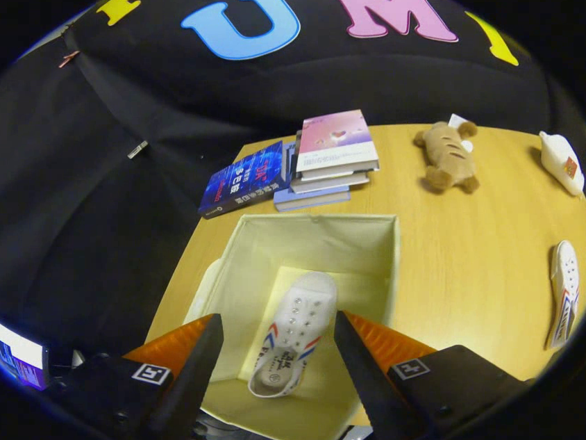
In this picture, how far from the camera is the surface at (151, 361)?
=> Approximately 6.9 centimeters.
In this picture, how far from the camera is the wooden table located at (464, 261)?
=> Approximately 29.2 centimeters.
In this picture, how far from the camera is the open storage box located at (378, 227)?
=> Approximately 22.4 centimeters.
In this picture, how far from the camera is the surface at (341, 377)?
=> Approximately 24.2 centimeters.
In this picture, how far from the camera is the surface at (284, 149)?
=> Approximately 56.3 centimeters.
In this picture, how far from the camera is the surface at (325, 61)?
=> Approximately 49.7 centimeters.
